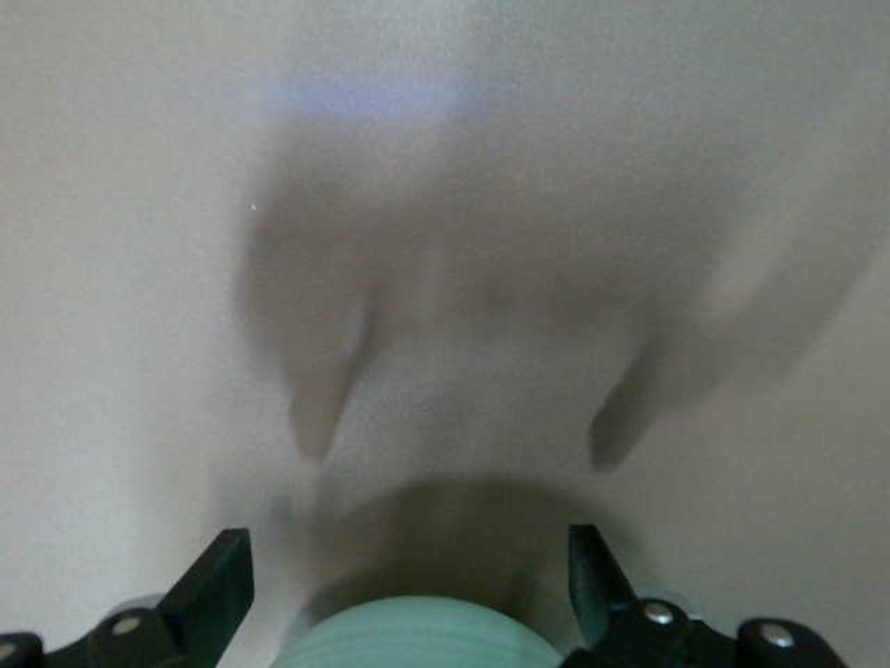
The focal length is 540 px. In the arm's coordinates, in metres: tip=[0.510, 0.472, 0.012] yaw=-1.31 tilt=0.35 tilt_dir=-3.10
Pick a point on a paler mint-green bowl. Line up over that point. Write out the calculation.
Paler mint-green bowl: at (406, 632)
Spot straight below the gripper: (416, 512)
Error right in the picture: about -0.001 m
Error up in the picture: about -0.022 m
Picture right, in the arm's axes = (cos(yaw), sin(yaw)) = (cos(-1.31), sin(-1.31)) = (0.258, -0.966)
Picture up, in the arm's axes = (-sin(yaw), cos(yaw)) = (0.966, 0.258)
Move = error right * picture right + error up * picture up = -0.001 * (0.258, -0.966) + (-0.022) * (0.966, 0.258) = (-0.022, -0.005) m
Goal = tip + move = (0.510, 0.472) + (-0.022, -0.005) = (0.488, 0.467) m
Length of the move = sqrt((-0.022)^2 + (-0.005)^2) = 0.023 m
Lined up before moving (within 0.02 m)? 0.023 >= 0.02, so no
